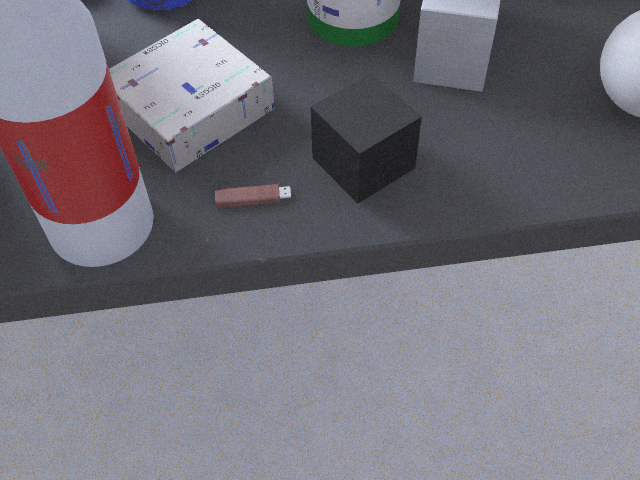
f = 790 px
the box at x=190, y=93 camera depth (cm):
47.6
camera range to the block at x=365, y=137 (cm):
43.3
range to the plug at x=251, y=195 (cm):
46.0
